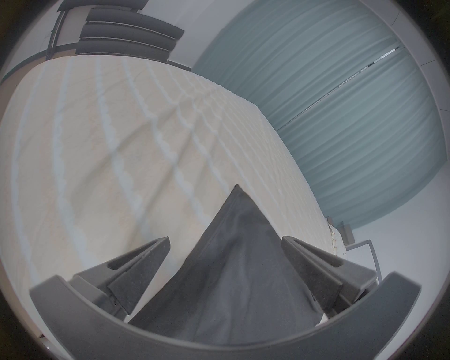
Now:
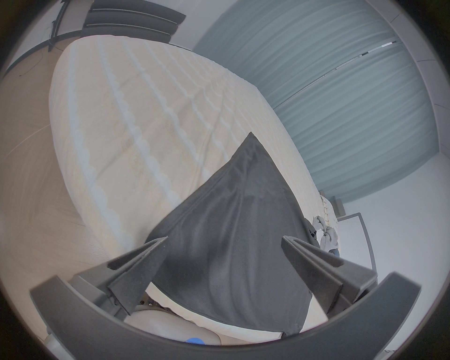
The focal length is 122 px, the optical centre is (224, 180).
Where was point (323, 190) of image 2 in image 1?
[332, 216]
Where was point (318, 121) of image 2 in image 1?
[326, 141]
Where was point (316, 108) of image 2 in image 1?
[323, 127]
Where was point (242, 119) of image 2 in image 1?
[227, 160]
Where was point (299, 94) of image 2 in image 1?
[305, 112]
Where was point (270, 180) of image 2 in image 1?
[262, 269]
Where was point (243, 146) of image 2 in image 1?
[213, 226]
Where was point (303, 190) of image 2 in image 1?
[312, 237]
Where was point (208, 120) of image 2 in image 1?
[141, 189]
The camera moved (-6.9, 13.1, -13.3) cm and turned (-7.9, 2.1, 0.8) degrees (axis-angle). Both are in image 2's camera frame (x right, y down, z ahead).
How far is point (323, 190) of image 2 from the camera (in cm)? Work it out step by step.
In image 1: (332, 216)
Lens distortion: too large to triangulate
Depth by eye ≈ 151.1 cm
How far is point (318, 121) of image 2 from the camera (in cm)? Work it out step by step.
In image 1: (326, 141)
Lens distortion: too large to triangulate
Depth by eye ≈ 113.1 cm
